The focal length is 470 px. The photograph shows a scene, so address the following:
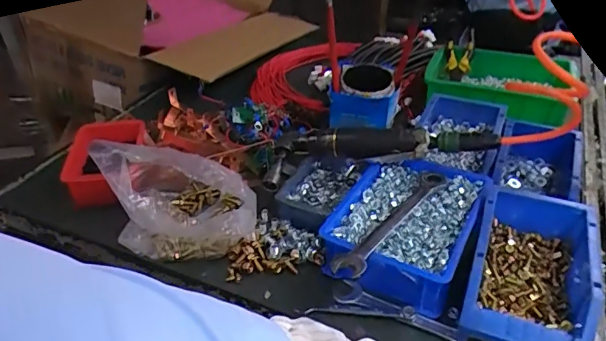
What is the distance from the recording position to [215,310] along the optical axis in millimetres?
229

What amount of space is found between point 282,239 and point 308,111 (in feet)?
0.910

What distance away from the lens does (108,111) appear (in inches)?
35.80

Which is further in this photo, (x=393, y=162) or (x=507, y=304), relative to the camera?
(x=393, y=162)

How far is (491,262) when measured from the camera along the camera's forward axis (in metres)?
0.526

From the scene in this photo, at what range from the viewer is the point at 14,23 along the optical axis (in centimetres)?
107.0

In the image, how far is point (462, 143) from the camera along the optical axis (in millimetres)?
582

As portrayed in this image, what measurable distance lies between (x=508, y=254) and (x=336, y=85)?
13.59 inches

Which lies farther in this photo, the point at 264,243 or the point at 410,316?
the point at 264,243

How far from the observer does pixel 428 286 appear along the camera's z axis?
483mm

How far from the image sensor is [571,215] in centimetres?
53.3

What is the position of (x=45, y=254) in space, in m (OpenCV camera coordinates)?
(-0.106, 0.035, 0.194)

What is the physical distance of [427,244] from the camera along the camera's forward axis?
0.523 metres

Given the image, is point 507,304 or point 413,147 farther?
point 413,147

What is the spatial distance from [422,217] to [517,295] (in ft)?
0.422

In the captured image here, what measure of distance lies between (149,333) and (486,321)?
1.187 ft

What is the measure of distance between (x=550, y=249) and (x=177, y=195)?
47.4 centimetres

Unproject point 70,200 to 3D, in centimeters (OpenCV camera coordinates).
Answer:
(-31.8, 4.0, 64.6)

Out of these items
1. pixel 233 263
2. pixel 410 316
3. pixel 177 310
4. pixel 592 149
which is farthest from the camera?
pixel 592 149

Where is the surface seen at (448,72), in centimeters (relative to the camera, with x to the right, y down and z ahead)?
(26.4, -17.8, 85.5)

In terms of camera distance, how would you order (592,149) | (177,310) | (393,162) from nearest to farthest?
(177,310), (393,162), (592,149)

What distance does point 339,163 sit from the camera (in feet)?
2.157

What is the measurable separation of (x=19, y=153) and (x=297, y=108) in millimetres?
954
